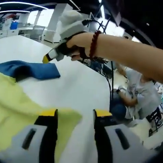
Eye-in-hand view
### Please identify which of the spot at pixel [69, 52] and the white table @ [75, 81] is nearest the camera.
The spot at pixel [69, 52] sits closer.

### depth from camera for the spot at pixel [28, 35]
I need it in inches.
The spot at pixel [28, 35] sits about 57.5 in away.

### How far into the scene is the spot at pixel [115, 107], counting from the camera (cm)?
About 65.5 cm from the camera.

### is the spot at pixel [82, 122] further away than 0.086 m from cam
yep

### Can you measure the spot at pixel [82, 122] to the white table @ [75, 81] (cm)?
~16.4 cm

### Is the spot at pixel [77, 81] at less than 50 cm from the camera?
yep

